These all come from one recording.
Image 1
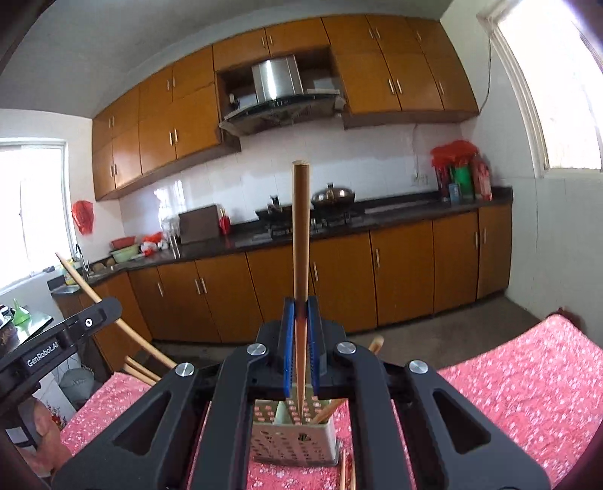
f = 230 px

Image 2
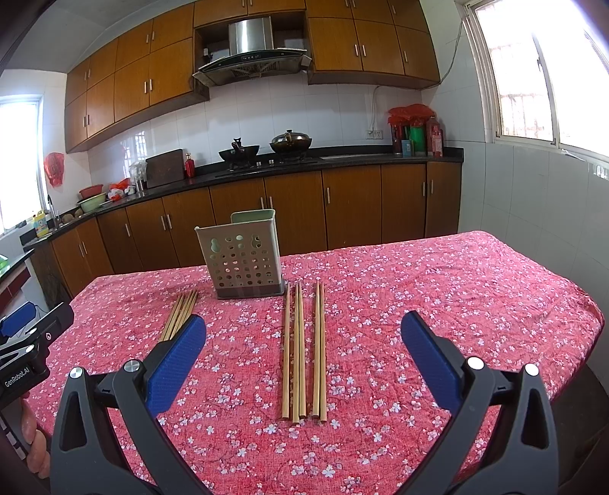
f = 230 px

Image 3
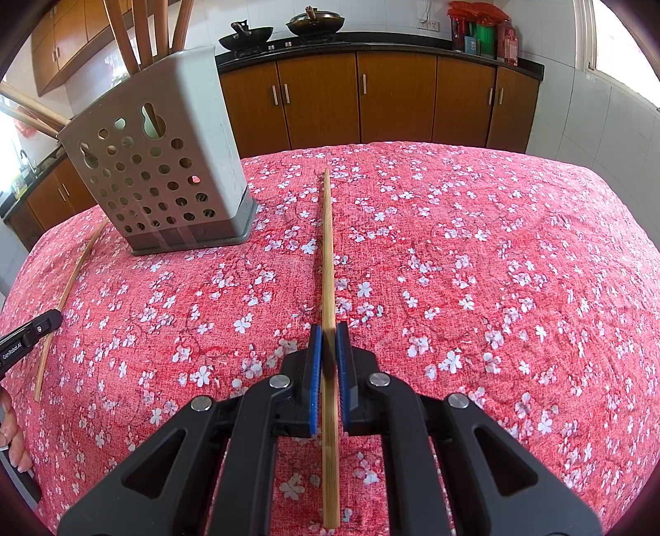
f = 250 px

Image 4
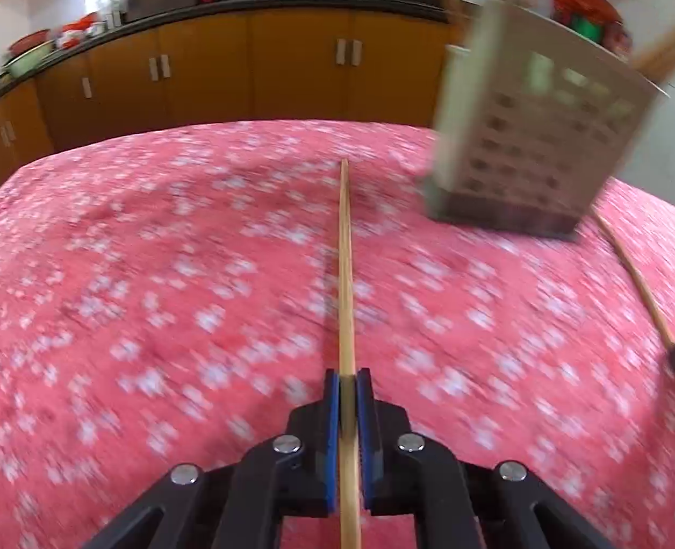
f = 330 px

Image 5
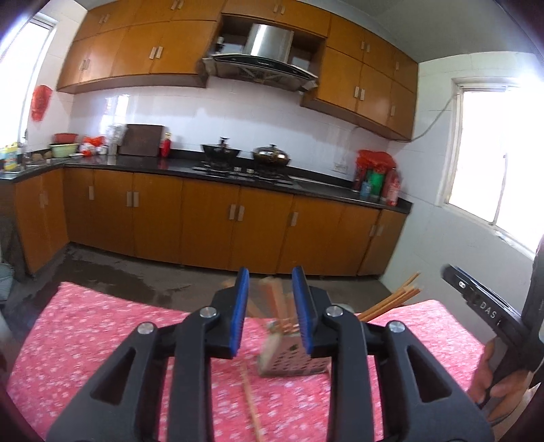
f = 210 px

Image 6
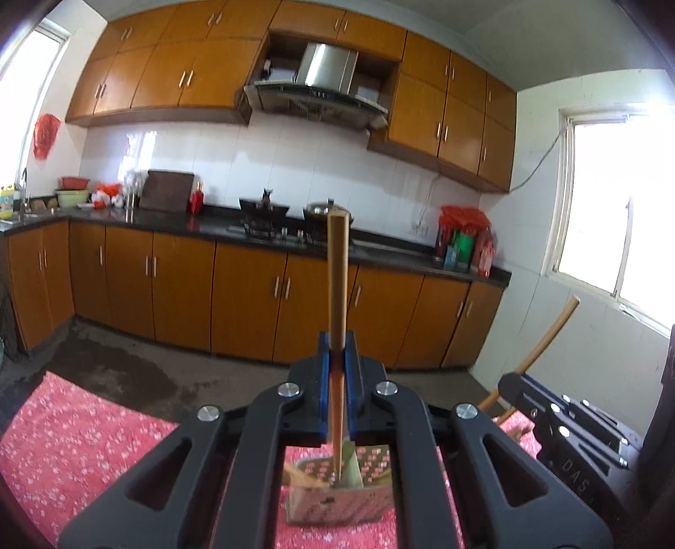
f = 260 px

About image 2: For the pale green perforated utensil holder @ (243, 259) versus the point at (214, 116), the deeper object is the point at (214, 116).
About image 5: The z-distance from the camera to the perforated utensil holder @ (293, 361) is 0.29 m.
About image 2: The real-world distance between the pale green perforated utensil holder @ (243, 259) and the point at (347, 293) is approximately 0.19 m.
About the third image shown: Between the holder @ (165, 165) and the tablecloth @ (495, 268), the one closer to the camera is the holder.
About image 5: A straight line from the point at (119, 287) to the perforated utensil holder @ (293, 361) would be 1.40 m long.
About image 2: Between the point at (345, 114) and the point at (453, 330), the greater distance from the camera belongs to the point at (345, 114).
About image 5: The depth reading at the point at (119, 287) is 1.12 m.
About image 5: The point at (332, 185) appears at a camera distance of 2.02 m.
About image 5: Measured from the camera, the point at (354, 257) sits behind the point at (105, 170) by 0.64 m.
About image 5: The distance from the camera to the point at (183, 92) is 1.54 m.
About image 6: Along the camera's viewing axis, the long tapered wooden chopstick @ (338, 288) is 0.09 m out.
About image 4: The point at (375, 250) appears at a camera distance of 0.18 m.
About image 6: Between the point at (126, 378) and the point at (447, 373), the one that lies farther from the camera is the point at (447, 373).
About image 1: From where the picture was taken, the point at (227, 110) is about 1.59 m away.
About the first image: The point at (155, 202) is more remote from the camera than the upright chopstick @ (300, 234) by 1.97 m.
